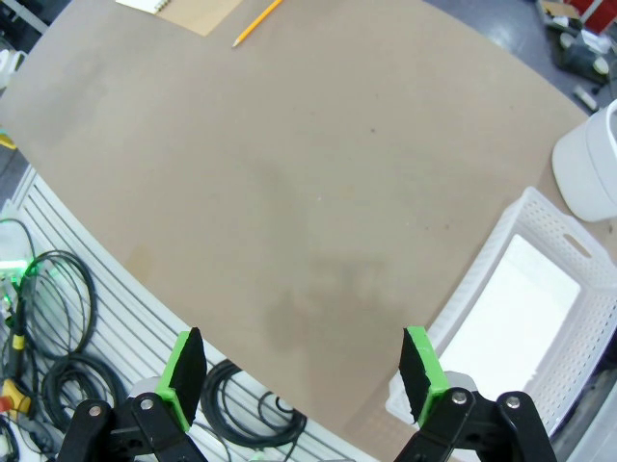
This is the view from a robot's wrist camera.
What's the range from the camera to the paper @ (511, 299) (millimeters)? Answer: Depth: 391 mm.
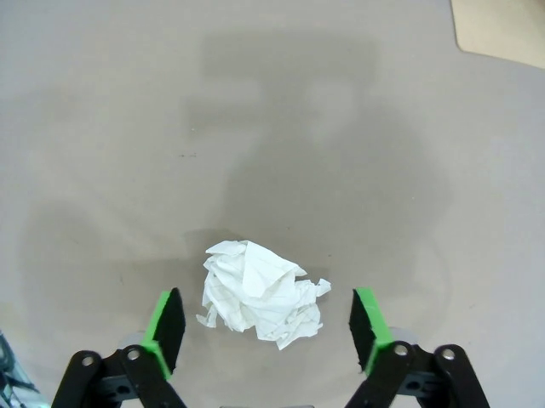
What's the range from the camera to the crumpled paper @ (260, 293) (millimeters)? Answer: Depth: 129 mm.
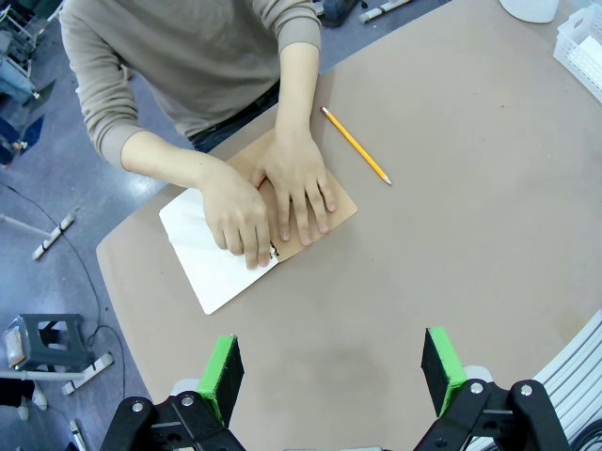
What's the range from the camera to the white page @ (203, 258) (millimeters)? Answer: Depth: 527 mm.
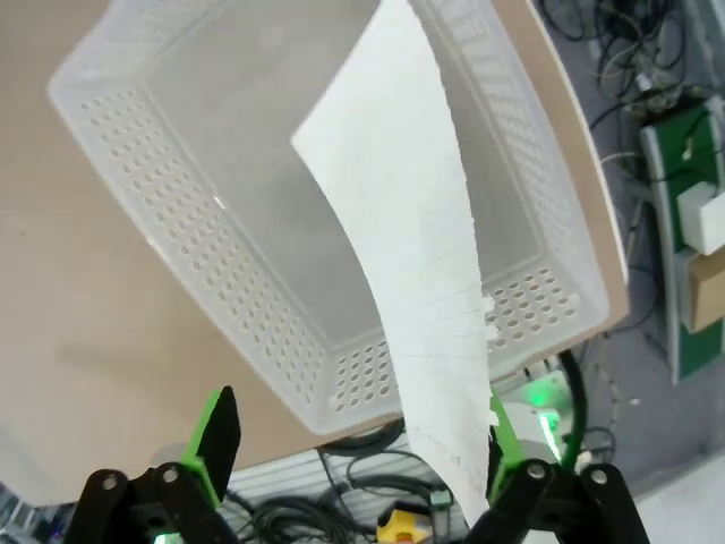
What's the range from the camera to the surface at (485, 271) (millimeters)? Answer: Depth: 295 mm.
